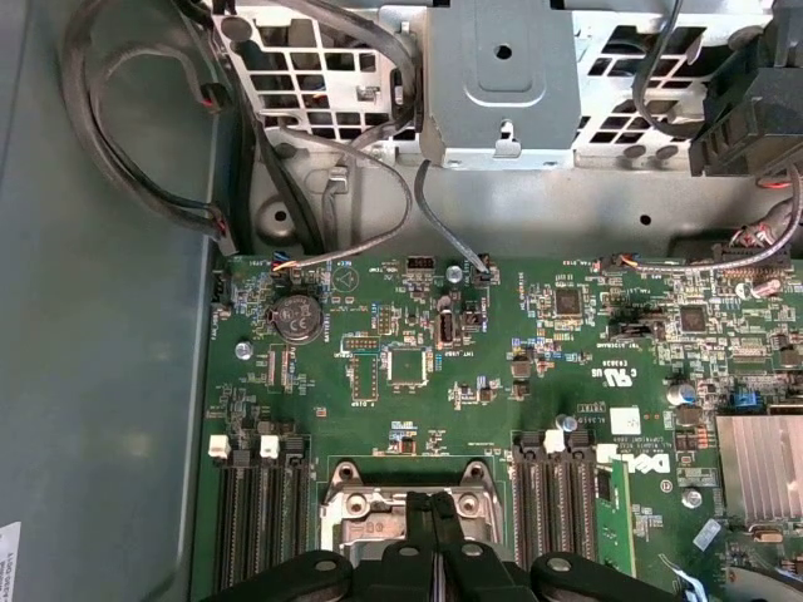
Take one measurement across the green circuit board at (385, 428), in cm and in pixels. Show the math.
Real span: about 22.6 cm
Edges: (202, 428), (715, 428)
Apparent span = 715 - 202 = 513 px
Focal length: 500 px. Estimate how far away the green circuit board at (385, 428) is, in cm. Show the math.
Depth = focal length * real span / apparent span = 500 * 22.6 / 513 = 22.0 cm
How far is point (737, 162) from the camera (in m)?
0.183
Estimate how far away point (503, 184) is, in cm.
25.5
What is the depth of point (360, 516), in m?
0.202
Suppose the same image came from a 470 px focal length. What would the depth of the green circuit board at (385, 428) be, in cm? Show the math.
Depth = focal length * real span / apparent span = 470 * 22.6 / 513 = 20.7 cm
